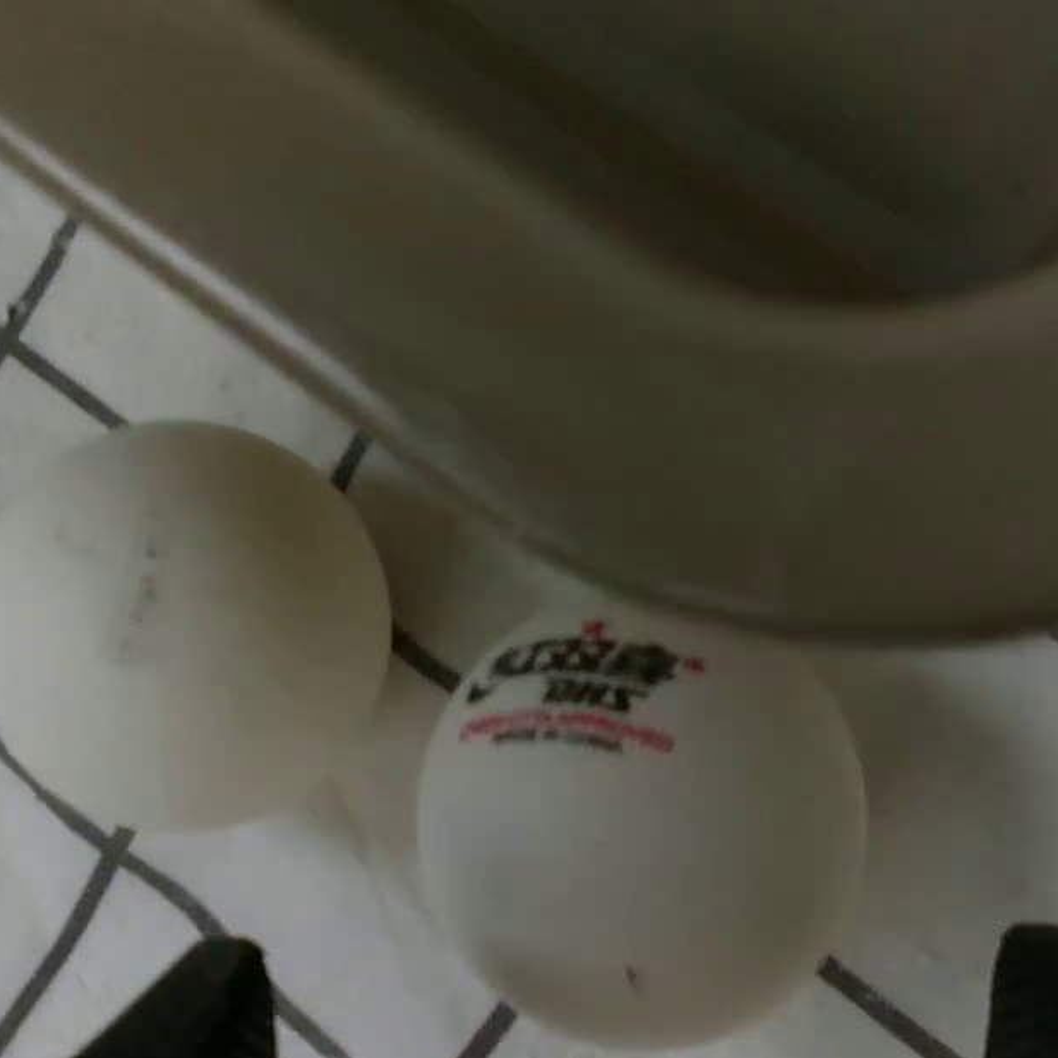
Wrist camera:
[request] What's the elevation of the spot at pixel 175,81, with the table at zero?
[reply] approx. 0.089 m
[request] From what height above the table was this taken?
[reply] approx. 0.158 m
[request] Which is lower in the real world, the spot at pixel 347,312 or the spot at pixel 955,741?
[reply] the spot at pixel 955,741
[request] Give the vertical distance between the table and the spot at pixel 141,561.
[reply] approx. 0.034 m
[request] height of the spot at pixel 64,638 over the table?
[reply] approx. 0.035 m
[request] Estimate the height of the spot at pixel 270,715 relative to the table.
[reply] approx. 0.027 m
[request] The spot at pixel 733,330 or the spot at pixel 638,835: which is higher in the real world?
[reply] the spot at pixel 733,330
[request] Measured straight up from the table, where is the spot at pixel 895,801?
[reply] approx. 0.000 m
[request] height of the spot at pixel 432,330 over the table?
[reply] approx. 0.089 m
